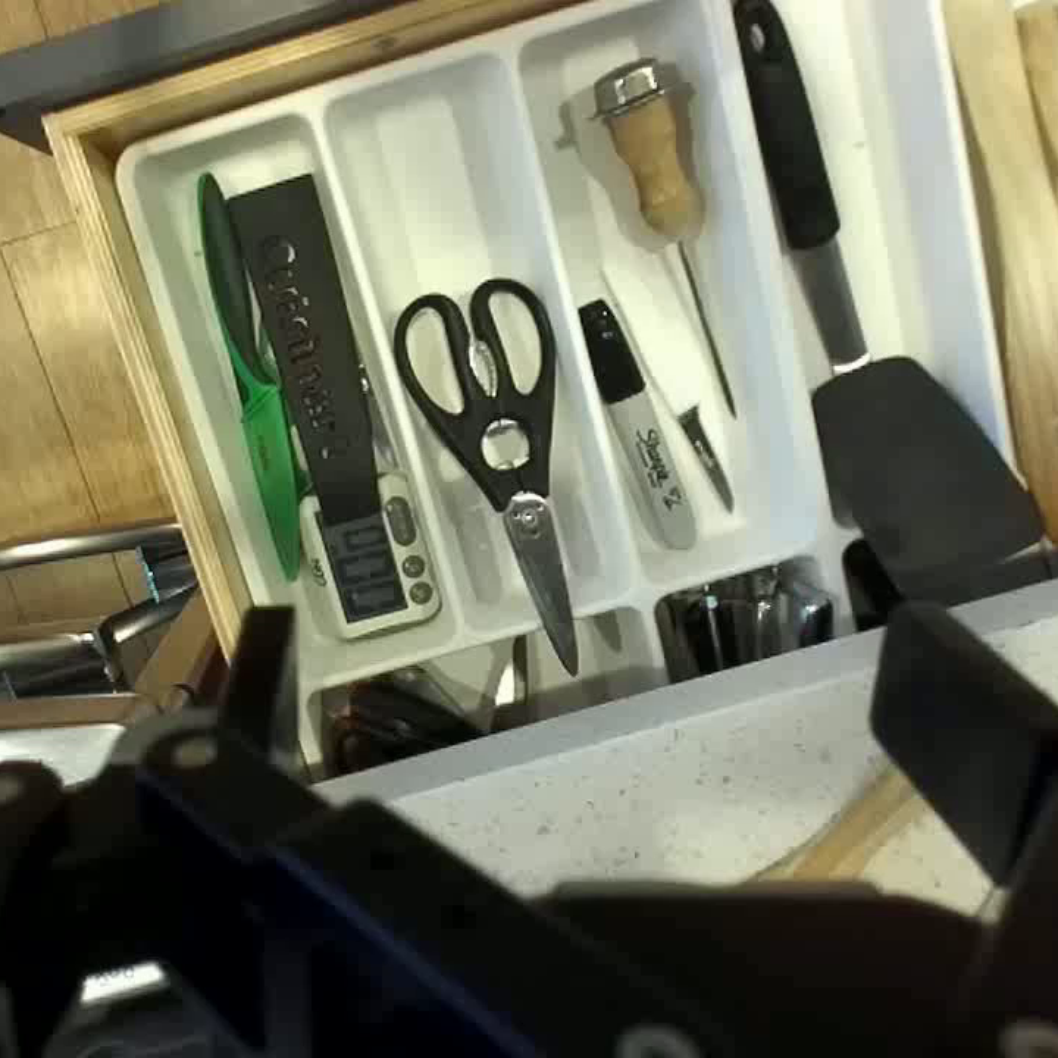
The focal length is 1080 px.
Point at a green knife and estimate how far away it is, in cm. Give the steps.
Pixel: (256, 372)
Endpoints: (208, 174), (298, 570)
Size in pixels = √((298 - 208)² + (570 - 174)²) = 406 px
Physical size ≈ 20.5 cm
Depth = focal length × physical size / size in pixels = 1080 × 20.5 / 406 = 54.5 cm
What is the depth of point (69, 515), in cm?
134.4
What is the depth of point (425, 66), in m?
0.508
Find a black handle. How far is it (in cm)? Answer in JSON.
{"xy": [778, 97], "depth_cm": 51.6}
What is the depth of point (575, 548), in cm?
55.8
